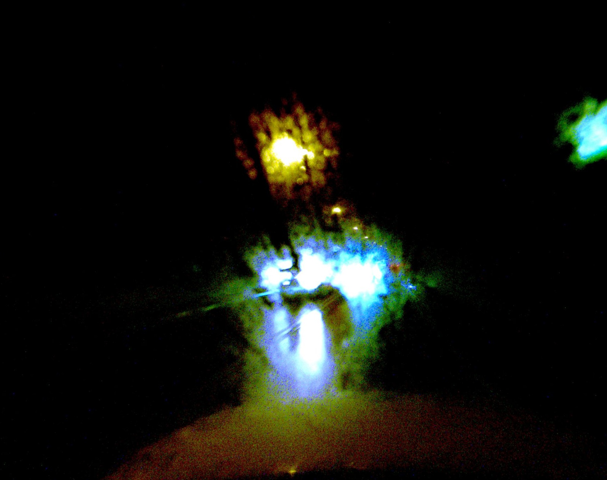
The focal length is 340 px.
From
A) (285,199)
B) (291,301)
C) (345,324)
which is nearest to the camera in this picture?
(345,324)

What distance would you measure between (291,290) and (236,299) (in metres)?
2.72

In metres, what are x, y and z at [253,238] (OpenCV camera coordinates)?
(-2.81, -0.04, 20.64)

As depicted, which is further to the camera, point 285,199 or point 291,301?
point 285,199

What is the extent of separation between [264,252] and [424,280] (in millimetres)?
11024

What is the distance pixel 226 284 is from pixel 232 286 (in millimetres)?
723

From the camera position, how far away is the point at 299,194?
1765cm

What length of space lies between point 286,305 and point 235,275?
357 centimetres

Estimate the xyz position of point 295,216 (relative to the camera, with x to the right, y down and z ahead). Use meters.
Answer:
(-0.50, -1.56, 23.76)

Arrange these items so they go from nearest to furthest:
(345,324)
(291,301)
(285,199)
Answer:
1. (345,324)
2. (291,301)
3. (285,199)

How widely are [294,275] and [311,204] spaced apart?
5284 mm

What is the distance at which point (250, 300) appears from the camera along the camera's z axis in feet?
51.5

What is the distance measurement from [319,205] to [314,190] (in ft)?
16.4

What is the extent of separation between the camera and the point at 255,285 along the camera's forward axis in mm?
20107

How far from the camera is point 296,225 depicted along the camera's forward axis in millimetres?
27503

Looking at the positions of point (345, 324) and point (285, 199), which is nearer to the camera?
point (345, 324)

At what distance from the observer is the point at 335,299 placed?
48.4ft

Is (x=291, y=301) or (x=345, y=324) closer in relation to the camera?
(x=345, y=324)

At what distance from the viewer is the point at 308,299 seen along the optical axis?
1600 centimetres

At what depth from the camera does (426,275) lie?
22.9 meters

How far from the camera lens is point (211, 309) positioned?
12.5m

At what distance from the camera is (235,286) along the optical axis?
17.8m

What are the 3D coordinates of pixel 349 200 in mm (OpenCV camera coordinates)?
(2543, -2157, 18790)
